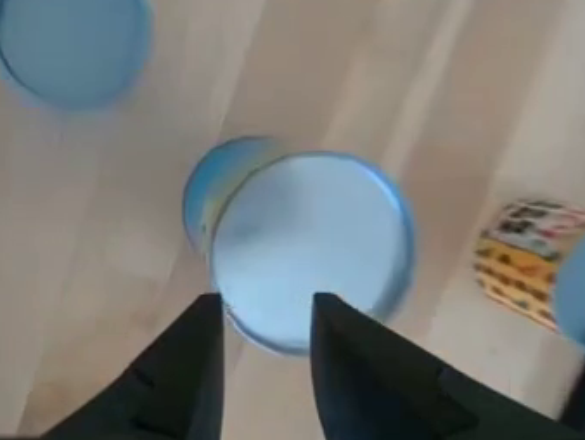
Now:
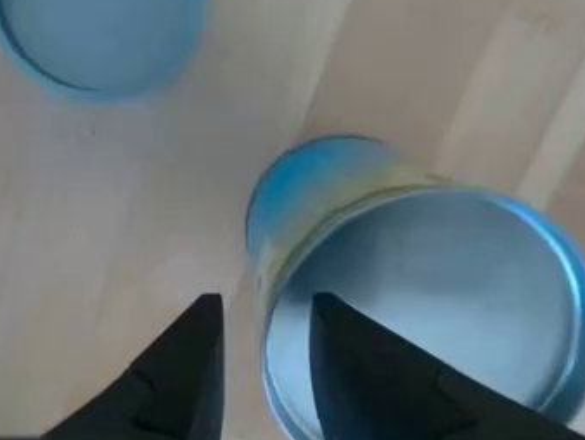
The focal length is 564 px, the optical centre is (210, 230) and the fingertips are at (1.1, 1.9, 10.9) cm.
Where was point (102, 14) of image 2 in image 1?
[73, 43]
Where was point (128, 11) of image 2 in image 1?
[93, 41]
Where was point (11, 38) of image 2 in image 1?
[3, 60]
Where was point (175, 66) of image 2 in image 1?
[129, 84]
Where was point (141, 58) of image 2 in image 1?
[102, 77]
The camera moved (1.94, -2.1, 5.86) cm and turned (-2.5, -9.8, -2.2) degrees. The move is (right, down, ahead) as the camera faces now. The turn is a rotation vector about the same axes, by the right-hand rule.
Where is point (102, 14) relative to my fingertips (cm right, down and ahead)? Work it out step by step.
Match in image 1: (73, 43)
Lens distortion: small
With the camera's turn undone = (73, 43) rotated by (2.5, 9.8, 2.2) degrees = (178, 17)
Shift in x = 178 − 102 = 76 px
Pixels from centre = 178 − 210 = -32 px
Depth = (focal length × move right − pixels from centre × move ahead) ÷ shift = (564 × 1.94 − (-32) × 5.86) ÷ 76 = (1094.16 − (-187.52)) ÷ 76 = 1281.68 ÷ 76 = 16.9 cm
Right of the camera = (x − centre x) × depth ÷ focal length = (102 − 210) × 16.9 ÷ 564 = -3.2 cm
Down from the camera = (y − centre y) × depth ÷ focal length = (14 − 230) × 16.9 ÷ 564 = -6.5 cm
From the fingertips = (right, down, depth) − fingertips = (-3.2, -6.5, 16.9) − (1.1, 1.9, 10.9) = (-4.3, -8.4, 6.0) cm
Would the fingertips close on that exact spot? no
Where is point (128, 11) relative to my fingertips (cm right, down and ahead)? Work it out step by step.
Match in image 1: (93, 41)
Lens distortion: small
With the camera's turn undone = (93, 41) rotated by (2.5, 9.8, 2.2) degrees = (198, 15)
Shift in x = 198 − 128 = 70 px
Pixels from centre = 198 − 210 = -12 px
Depth = (focal length × move right − pixels from centre × move ahead) ÷ shift = (564 × 1.94 − (-12) × 5.86) ÷ 70 = (1094.16 − (-70.32)) ÷ 70 = 1164.48 ÷ 70 = 16.6 cm
Right of the camera = (x − centre x) × depth ÷ focal length = (128 − 210) × 16.6 ÷ 564 = -2.4 cm
Down from the camera = (y − centre y) × depth ÷ focal length = (11 − 230) × 16.6 ÷ 564 = -6.4 cm
From the fingertips = (right, down, depth) − fingertips = (-2.4, -6.4, 16.6) − (1.1, 1.9, 10.9) = (-3.5, -8.3, 5.7) cm
Would the fingertips close on that exact spot? no
